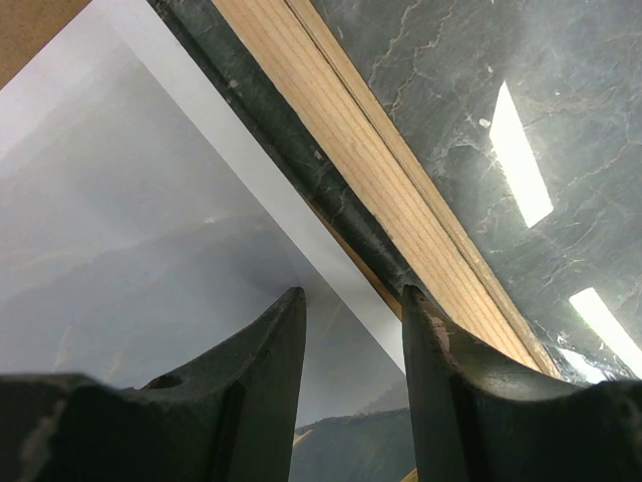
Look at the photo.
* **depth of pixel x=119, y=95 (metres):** 0.133
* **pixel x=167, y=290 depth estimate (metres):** 0.157
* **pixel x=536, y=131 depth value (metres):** 0.131
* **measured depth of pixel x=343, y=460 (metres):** 0.185
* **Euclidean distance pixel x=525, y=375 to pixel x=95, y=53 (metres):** 0.138
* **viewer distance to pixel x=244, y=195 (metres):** 0.142
